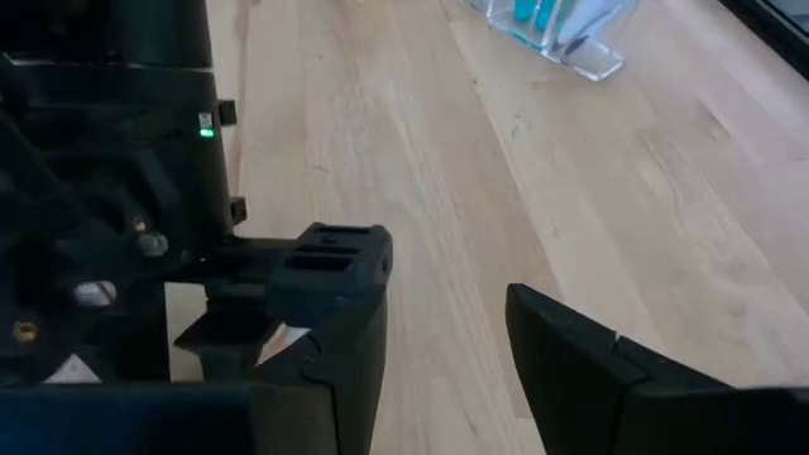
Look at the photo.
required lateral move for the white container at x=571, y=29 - Right
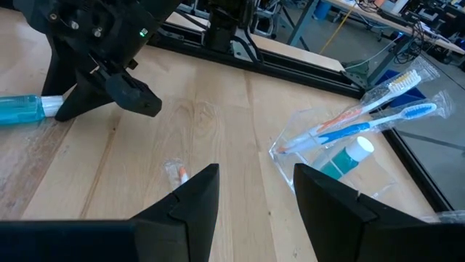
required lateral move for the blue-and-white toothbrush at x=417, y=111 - Right
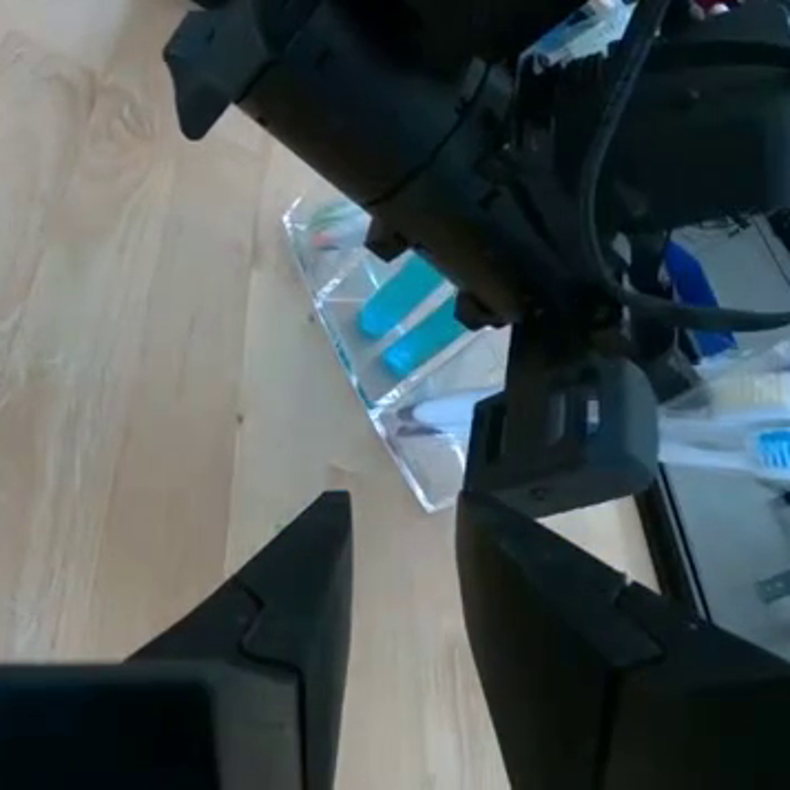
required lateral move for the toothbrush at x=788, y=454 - Right
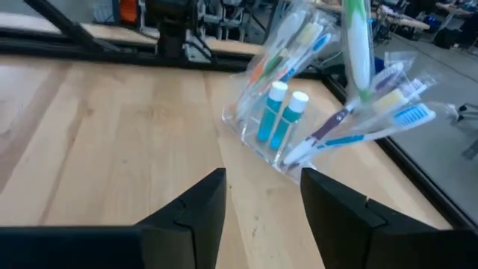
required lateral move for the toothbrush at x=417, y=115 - Right
